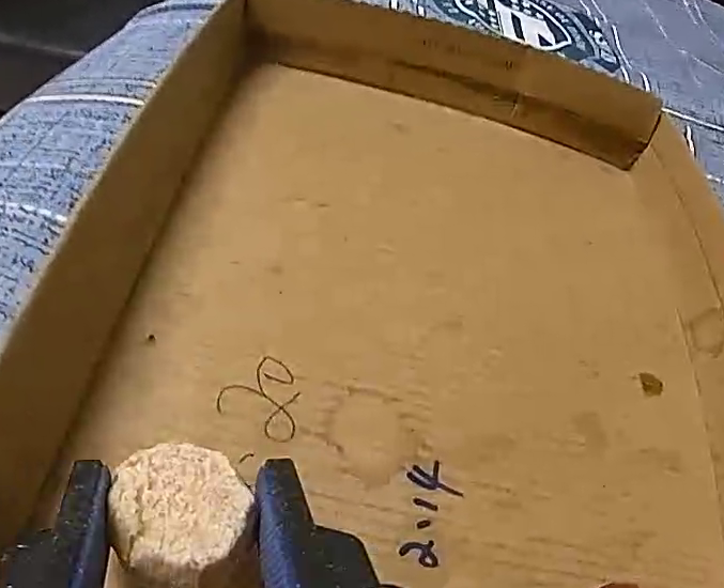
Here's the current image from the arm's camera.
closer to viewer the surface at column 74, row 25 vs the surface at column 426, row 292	The surface at column 426, row 292.
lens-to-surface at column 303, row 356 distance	17.6 cm.
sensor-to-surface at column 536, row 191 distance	26.3 cm.
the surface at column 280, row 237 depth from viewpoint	20.5 cm.
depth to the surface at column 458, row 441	17.0 cm.
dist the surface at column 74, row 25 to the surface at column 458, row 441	109.5 cm.
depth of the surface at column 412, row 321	19.4 cm.
